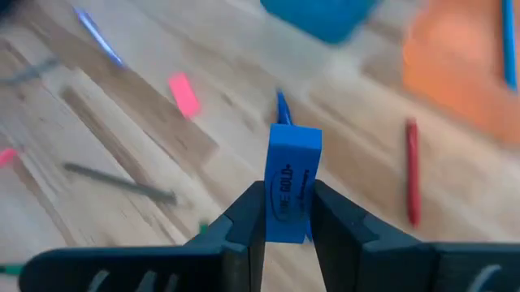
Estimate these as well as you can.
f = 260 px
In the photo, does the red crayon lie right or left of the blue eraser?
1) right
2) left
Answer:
1
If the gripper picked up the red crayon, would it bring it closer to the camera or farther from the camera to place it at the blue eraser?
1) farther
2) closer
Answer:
2
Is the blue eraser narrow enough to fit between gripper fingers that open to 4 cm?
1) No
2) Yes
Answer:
2
